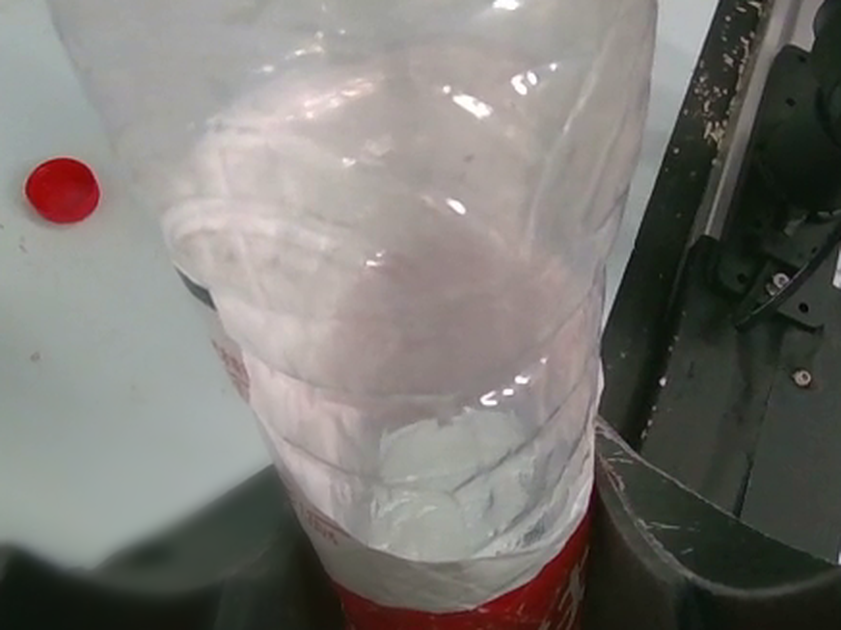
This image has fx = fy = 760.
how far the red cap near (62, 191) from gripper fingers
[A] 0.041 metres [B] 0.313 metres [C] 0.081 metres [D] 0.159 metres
B
